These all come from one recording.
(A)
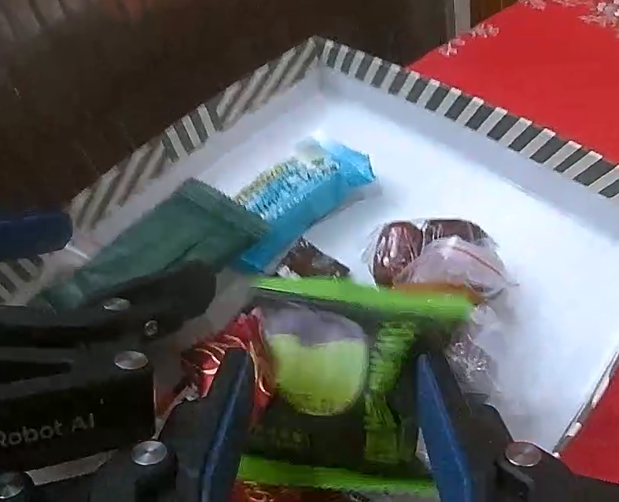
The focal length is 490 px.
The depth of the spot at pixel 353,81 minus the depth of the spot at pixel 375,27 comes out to -293 mm.
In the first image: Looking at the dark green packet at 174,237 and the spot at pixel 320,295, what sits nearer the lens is the spot at pixel 320,295.
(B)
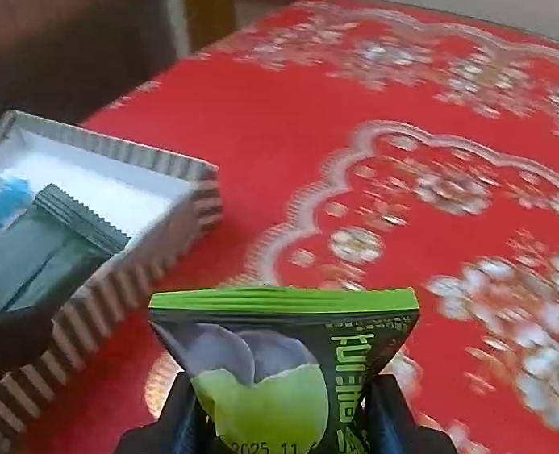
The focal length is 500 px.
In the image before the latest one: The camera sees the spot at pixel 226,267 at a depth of 189 mm.
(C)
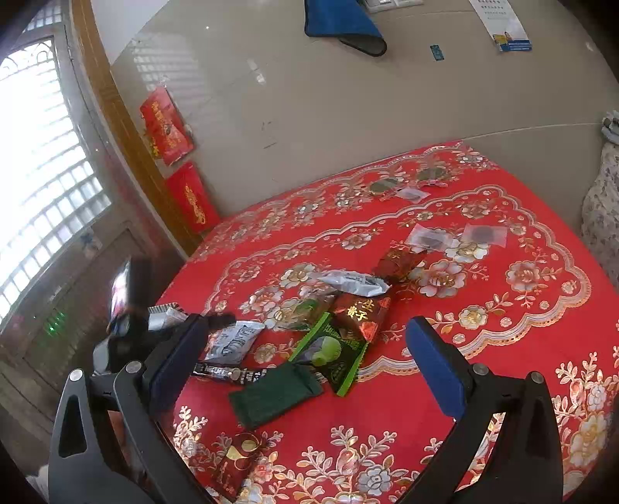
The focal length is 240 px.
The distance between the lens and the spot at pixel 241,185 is 758 mm.
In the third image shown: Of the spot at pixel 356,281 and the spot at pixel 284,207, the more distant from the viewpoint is the spot at pixel 284,207.
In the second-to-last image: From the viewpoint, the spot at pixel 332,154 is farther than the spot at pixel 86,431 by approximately 146 mm.
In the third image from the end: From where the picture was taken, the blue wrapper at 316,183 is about 211 mm away.
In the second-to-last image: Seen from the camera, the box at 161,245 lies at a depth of 256 mm.
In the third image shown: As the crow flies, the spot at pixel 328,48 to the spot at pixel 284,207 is 470 mm.
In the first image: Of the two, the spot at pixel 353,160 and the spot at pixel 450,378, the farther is the spot at pixel 353,160.
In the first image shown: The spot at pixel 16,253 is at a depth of 174 mm.
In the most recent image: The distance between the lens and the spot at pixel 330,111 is 573 mm.
